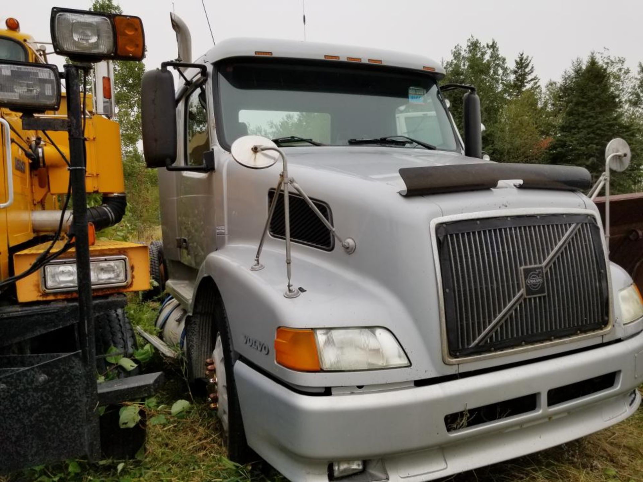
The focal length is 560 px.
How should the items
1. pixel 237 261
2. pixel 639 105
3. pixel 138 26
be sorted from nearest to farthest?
pixel 138 26, pixel 237 261, pixel 639 105

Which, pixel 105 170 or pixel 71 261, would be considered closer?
pixel 71 261

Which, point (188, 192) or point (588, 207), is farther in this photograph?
point (188, 192)

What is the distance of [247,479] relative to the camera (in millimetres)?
2818

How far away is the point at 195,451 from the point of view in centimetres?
331

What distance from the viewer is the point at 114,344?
362cm

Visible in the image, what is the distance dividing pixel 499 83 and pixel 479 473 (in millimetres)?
61320

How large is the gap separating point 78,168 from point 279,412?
1.34m

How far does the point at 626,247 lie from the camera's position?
4.74m

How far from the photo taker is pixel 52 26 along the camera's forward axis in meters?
2.28

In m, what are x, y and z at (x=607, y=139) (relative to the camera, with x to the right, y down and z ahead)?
(18.36, -6.54, 36.03)

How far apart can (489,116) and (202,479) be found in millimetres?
52925

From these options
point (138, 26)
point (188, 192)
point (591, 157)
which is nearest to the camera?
point (138, 26)

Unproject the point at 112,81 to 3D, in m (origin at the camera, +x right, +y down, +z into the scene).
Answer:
(-1.47, -1.13, 3.96)

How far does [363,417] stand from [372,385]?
0.13 m

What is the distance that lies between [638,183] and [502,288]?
117 feet

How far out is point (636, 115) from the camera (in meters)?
50.2

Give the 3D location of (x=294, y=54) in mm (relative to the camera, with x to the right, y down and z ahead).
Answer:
(-178, -1248, 3760)

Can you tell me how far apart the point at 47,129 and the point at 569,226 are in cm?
239

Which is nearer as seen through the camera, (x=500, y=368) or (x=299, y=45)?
(x=500, y=368)

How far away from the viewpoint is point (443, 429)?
7.37 feet

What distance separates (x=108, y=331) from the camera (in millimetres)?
3623

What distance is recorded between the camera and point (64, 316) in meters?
2.70
